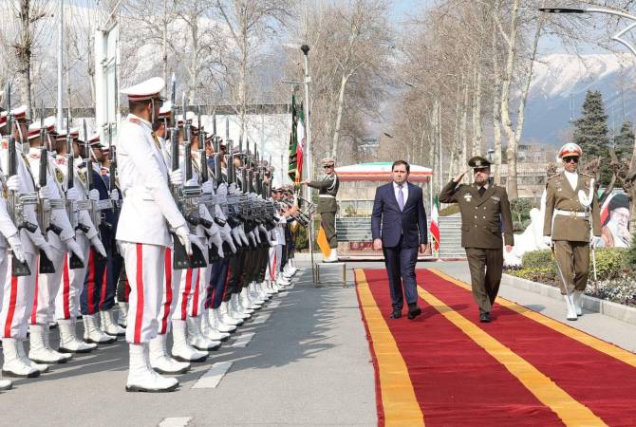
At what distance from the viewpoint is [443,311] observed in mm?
14672

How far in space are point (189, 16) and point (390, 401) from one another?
154 ft

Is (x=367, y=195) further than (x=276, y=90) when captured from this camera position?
No

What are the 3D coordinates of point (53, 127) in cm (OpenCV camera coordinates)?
(-245, -80, 1074)

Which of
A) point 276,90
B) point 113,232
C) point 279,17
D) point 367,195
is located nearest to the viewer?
point 113,232

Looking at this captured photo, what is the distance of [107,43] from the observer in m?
18.7

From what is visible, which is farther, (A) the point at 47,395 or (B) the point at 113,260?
(B) the point at 113,260

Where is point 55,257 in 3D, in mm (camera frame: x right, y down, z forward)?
(-2284, 384, 10094)

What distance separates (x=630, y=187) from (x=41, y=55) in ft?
69.0

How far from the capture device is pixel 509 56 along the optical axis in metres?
42.7

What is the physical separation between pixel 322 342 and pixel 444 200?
3226mm

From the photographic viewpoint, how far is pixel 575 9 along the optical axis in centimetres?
2216

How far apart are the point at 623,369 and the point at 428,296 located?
330 inches

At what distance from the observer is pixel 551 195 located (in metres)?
14.2

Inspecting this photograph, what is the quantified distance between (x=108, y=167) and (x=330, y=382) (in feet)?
17.1

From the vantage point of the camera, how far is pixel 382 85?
73.0 m

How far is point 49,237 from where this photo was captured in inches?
395

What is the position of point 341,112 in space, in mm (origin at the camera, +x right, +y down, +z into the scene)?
(1307, -5682, 65188)

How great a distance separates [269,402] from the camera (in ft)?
25.4

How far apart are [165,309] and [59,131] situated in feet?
9.64

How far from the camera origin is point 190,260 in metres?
8.91

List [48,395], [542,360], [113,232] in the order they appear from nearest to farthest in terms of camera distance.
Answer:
[48,395] < [542,360] < [113,232]

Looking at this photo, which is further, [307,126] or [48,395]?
[307,126]
